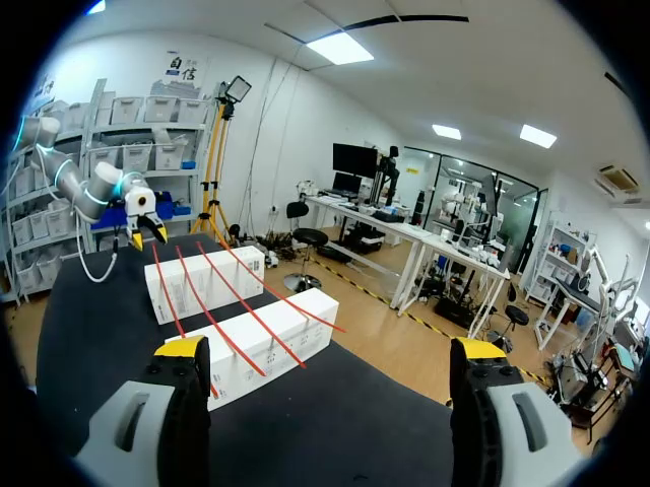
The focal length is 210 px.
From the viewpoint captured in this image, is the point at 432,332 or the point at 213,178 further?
the point at 213,178

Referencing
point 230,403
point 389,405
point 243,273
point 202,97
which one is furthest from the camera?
point 202,97

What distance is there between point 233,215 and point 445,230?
9.501ft

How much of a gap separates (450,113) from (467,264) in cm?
278.0

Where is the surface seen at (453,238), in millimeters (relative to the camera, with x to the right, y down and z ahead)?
(1641, -126, 2528)

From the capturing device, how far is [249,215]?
269.0 cm

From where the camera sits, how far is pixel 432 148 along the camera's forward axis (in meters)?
4.652

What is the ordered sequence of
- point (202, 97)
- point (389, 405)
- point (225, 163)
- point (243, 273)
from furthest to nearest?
point (225, 163)
point (202, 97)
point (243, 273)
point (389, 405)

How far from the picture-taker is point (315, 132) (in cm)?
300.5

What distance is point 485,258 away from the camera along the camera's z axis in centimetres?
129.9

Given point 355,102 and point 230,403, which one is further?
point 355,102

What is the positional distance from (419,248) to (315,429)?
163.8 cm

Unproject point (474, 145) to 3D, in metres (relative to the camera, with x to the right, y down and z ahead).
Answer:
(3.144, -2.243, 3.491)

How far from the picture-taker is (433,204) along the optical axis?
503.2 cm

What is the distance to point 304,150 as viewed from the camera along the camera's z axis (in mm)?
2988

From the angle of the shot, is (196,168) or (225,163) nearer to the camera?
(196,168)

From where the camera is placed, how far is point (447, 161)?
15.035ft

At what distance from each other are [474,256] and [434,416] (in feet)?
4.777

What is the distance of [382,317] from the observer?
5.899 feet

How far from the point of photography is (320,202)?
2320 millimetres

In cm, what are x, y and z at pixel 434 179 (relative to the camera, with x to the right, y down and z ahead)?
(264.1, -176.9, 481.3)

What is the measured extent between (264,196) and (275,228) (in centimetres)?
55.6

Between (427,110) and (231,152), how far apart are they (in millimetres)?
3163
